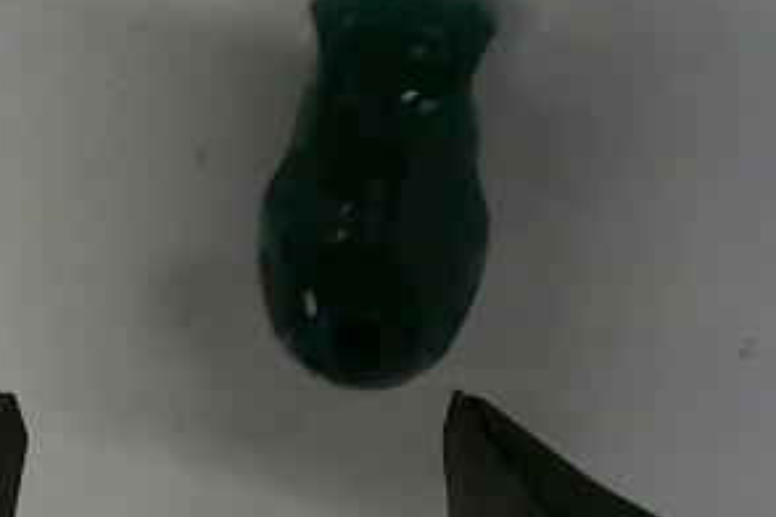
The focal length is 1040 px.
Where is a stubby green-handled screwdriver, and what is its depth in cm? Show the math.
Pixel: (370, 251)
Edge pixels: (313, 20), (495, 26)
Apparent span = √((495 - 313)² + (26 - 20)²) = 182 px
Actual span ≈ 2.4 cm
Distance from the camera = focal length · actual span / apparent span = 1040 · 2.4 / 182 = 13.7 cm
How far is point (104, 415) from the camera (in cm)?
21.4
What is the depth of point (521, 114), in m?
0.158
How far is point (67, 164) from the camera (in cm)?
17.7
